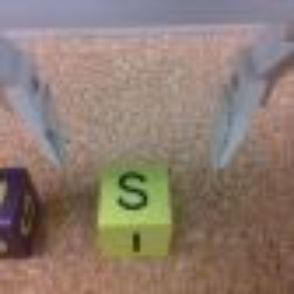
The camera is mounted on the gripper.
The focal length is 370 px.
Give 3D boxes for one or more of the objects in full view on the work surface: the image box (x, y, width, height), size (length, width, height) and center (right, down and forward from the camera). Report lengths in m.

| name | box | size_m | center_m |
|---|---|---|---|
| yellow-green letter cube | [98, 164, 74, 95] | [0.035, 0.033, 0.035] | [-0.006, 0.034, 0.190] |

